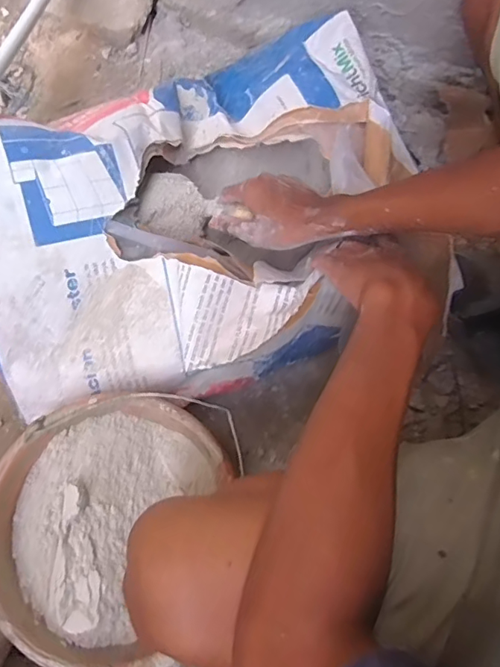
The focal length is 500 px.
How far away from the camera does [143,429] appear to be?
1.716 ft

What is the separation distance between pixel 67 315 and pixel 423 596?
0.403m

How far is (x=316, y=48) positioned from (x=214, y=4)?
0.194 meters

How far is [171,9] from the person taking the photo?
0.713 meters

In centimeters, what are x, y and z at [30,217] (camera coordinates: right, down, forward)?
(-22.6, -11.9, 48.2)

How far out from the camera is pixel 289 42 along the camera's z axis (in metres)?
0.631

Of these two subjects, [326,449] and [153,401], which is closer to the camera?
[326,449]

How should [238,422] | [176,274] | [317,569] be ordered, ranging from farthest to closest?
[238,422] → [176,274] → [317,569]

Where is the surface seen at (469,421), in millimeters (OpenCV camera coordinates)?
(299, 120, 747)

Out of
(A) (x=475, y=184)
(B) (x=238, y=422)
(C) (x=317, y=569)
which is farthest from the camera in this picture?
(B) (x=238, y=422)

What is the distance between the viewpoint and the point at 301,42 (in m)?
0.623

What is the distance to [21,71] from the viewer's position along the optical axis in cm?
70.4

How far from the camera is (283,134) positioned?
630mm

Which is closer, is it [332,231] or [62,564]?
[62,564]

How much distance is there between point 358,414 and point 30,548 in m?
0.353

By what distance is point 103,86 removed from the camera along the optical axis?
2.337 ft

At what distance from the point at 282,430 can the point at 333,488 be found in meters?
0.390

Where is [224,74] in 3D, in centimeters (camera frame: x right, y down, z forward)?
(-3.8, -35.6, 66.8)

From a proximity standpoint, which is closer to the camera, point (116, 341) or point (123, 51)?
point (116, 341)

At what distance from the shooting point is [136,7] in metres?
0.686

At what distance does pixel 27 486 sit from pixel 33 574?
3.28 inches

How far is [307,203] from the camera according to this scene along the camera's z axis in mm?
542

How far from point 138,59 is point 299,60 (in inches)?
10.41
